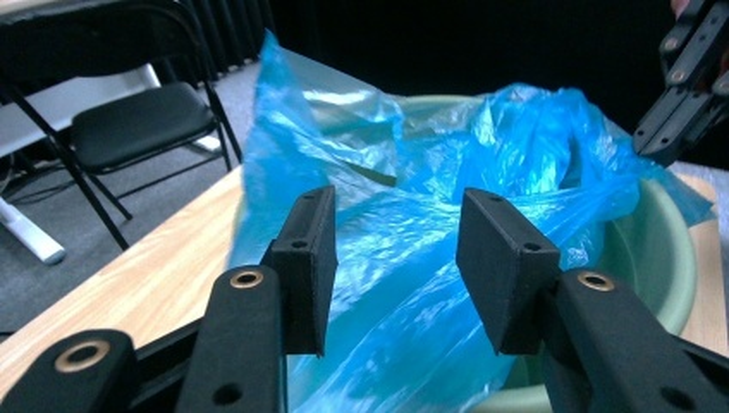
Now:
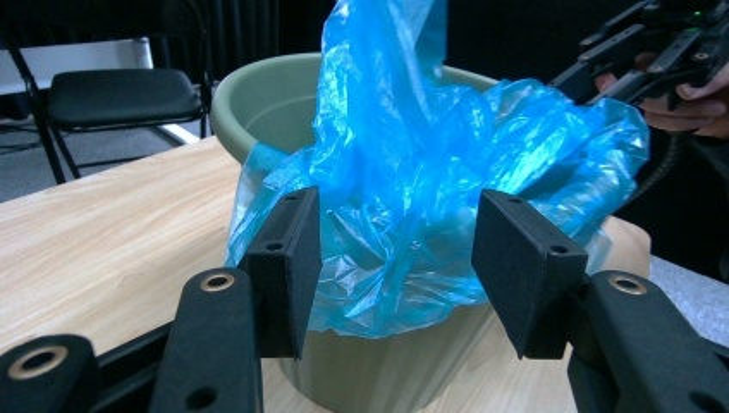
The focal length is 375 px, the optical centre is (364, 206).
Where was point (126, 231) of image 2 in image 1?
[181, 302]
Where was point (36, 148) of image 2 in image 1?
[77, 184]
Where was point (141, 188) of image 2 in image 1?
[183, 249]
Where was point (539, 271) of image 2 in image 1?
on the gripper
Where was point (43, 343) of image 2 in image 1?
on the gripper
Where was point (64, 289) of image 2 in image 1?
hidden
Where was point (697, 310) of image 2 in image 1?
out of view
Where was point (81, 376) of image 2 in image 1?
on the gripper
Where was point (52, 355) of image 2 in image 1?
on the gripper
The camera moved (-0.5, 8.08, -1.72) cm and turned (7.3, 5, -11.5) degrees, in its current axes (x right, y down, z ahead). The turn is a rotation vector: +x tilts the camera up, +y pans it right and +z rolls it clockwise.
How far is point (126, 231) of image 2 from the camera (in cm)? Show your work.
Match in image 1: (181, 302)
Lens distortion: small
Without the rotation = (181, 302) rotated by (-7.3, -5, 11.5) degrees = (109, 315)
Parallax in y = 315 - 231 = 84 px
Pixels from centre = 315 - 206 = 109 px
Depth = (focal length * move down - pixels from centre * move ahead) / parallax = (375 * 8.08 - 109 * (-1.72)) / 84 = (3030 - (-187.48)) / 84 = 3217.48 / 84 = 38.3 cm
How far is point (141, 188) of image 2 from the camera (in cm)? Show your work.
Match in image 1: (183, 249)
Lens distortion: small
Without the rotation = (183, 249) rotated by (-7.3, -5, 11.5) degrees = (127, 258)
Parallax in y = 258 - 188 = 70 px
Pixels from centre = 258 - 206 = 52 px
Depth = (focal length * move down - pixels from centre * move ahead) / parallax = (375 * 8.08 - 52 * (-1.72)) / 70 = (3030 - (-89.44)) / 70 = 3119.44 / 70 = 44.6 cm
